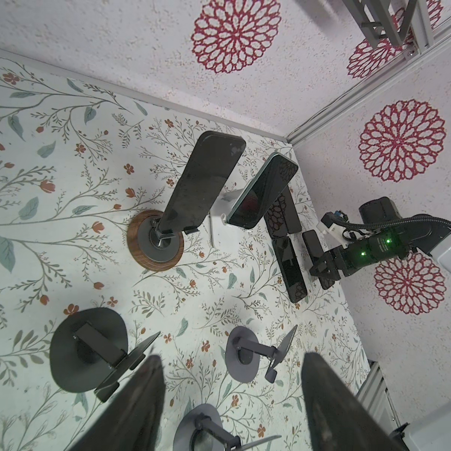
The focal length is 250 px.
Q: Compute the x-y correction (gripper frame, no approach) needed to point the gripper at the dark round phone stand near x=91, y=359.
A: left: 0.164 meters, then down: 0.174 meters
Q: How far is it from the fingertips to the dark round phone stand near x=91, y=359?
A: 0.275 meters
